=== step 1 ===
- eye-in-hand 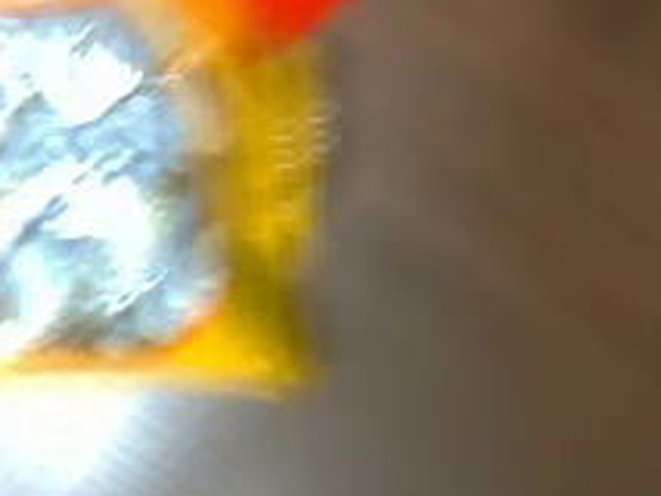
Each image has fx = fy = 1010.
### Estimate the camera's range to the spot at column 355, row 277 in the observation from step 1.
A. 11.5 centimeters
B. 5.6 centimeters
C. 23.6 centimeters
C

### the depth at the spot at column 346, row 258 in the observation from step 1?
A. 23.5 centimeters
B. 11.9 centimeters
A

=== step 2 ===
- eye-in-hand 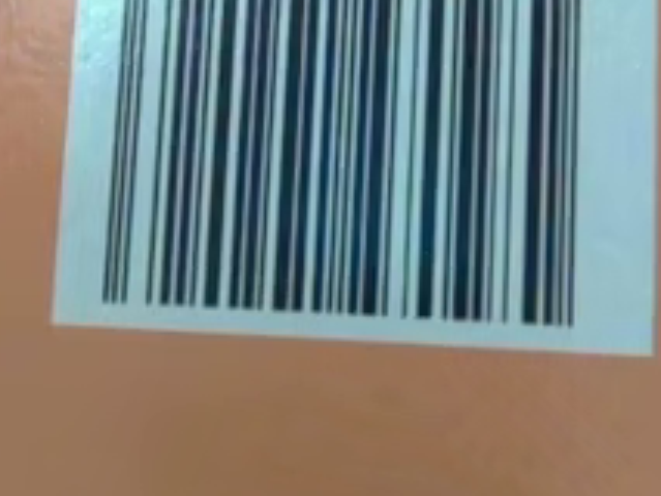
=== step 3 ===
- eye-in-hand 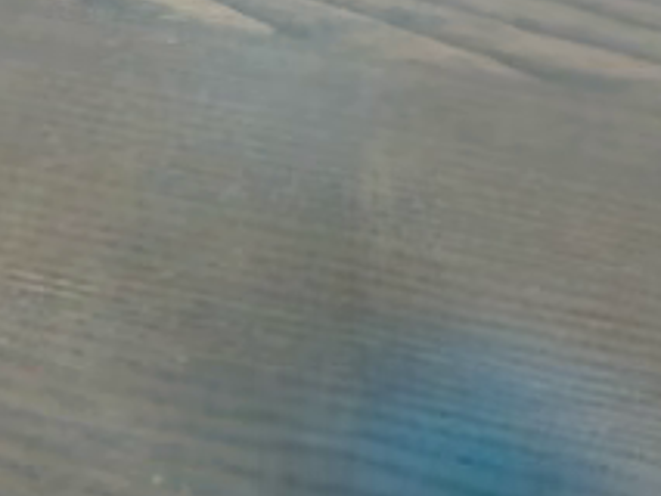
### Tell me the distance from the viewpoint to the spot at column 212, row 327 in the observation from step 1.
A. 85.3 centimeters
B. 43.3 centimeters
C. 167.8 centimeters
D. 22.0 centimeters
D

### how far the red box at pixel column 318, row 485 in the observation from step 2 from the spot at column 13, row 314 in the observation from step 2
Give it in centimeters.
2.4 centimeters

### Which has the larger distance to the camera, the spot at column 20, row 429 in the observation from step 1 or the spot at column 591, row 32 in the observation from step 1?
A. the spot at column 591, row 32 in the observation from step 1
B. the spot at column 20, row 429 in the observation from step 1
B

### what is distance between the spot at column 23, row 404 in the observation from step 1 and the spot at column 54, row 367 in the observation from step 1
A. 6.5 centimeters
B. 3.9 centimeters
B

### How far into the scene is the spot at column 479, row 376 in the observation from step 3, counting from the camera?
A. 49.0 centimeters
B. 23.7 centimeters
B

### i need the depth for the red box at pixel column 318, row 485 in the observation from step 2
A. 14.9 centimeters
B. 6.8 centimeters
B

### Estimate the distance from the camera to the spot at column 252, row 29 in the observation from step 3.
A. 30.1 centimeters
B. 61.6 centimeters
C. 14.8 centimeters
A

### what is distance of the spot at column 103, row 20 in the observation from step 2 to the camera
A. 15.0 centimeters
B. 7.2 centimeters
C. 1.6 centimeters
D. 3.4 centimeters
B

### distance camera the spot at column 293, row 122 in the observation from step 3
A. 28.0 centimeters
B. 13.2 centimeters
A

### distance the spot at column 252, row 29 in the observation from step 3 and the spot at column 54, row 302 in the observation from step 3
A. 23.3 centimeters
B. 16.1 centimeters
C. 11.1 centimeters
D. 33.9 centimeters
C

